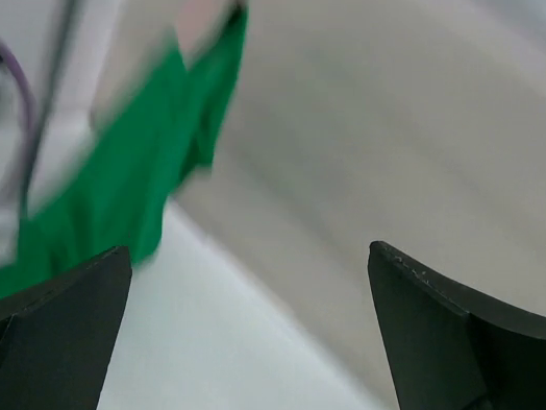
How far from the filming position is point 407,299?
0.361ft

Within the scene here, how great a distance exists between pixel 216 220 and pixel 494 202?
48.0 cm

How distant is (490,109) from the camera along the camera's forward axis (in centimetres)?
51.9

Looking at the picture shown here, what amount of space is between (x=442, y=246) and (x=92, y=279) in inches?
22.37

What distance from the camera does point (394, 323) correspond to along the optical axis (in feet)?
0.398

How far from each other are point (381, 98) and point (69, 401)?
0.557 metres

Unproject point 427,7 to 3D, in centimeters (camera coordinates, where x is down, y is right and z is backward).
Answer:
(-25.1, 19.7, -52.1)

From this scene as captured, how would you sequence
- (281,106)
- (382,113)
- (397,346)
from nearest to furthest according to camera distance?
1. (397,346)
2. (382,113)
3. (281,106)

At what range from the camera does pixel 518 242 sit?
54.8cm

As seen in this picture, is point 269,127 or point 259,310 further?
point 259,310

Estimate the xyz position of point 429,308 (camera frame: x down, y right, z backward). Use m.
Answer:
(0.024, 0.036, -0.096)

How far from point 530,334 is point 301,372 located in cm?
68.8

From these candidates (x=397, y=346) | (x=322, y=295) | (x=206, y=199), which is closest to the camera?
(x=397, y=346)

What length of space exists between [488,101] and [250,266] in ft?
1.595

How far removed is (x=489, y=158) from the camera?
1.757 feet

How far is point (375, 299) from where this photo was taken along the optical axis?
0.467ft

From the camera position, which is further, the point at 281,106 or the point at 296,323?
the point at 296,323

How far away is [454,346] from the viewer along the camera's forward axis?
83mm

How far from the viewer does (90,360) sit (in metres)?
0.113

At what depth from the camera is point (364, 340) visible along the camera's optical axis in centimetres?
71.5

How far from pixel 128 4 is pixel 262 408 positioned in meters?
0.742

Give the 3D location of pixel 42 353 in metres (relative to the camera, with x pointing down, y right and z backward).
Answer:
(0.033, -0.051, -0.089)

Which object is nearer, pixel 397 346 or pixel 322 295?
pixel 397 346
